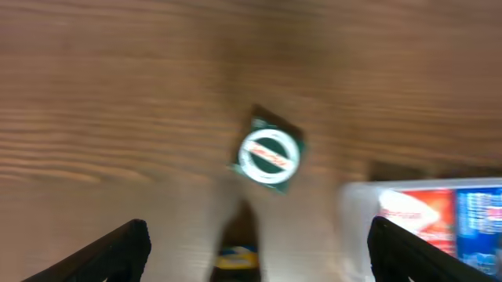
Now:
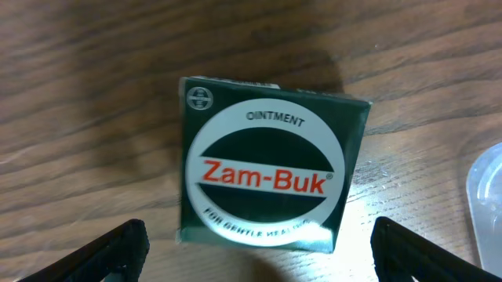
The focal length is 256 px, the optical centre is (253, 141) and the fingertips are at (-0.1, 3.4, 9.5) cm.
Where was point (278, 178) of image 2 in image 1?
[272, 156]
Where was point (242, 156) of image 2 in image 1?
[264, 145]
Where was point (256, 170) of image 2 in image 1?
[267, 151]
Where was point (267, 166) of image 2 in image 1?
[270, 151]
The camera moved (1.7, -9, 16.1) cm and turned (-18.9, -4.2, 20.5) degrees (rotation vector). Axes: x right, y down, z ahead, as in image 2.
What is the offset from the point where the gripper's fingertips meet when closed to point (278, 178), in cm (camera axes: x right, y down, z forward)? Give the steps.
Same point in image 1: (272, 156)
Lens distortion: small
Without the rotation = (272, 156) rotated by (18.9, 4.2, -20.5) degrees = (281, 60)
Shift in y = 60 - 178 = -118 px
Pixels from centre = 60 - 141 = -81 px
Depth = (focal length · move down - pixels from centre · move ahead) / shift = (256 · (-9) - (-81) · 16.1) / (-118) = (-2304 - (-1304.1)) / (-118) = -999.9 / (-118) = 8.5 cm
Right of the camera = (x - centre x) · depth / focal length = (278 - 253) · 8.5 / 256 = 0.8 cm
Down from the camera = (y - centre y) · depth / focal length = (178 - 141) · 8.5 / 256 = 1.2 cm
Offset = (right, down, depth) - fingertips = (0.8, 1.2, 8.5) - (-0.1, 3.4, 9.5) = (0.9, -2.2, -1.0) cm
Between the fingers? no
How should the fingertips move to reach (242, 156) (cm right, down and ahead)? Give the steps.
Same point in image 1: (264, 145)
Lens distortion: small
Without the rotation = (264, 145) rotated by (18.9, 4.2, -20.5) degrees = (269, 51)
Shift in y = 51 - 156 = -105 px
Pixels from centre = 51 - 141 = -90 px
Depth = (focal length · move down - pixels from centre · move ahead) / shift = (256 · (-9) - (-90) · 16.1) / (-105) = (-2304 - (-1449)) / (-105) = -855 / (-105) = 8.1 cm
Right of the camera = (x - centre x) · depth / focal length = (242 - 253) · 8.1 / 256 = -0.3 cm
Down from the camera = (y - centre y) · depth / focal length = (156 - 141) · 8.1 / 256 = 0.5 cm
Offset = (right, down, depth) - fingertips = (-0.3, 0.5, 8.1) - (-0.1, 3.4, 9.5) = (-0.2, -2.9, -1.4) cm
Between the fingers? no
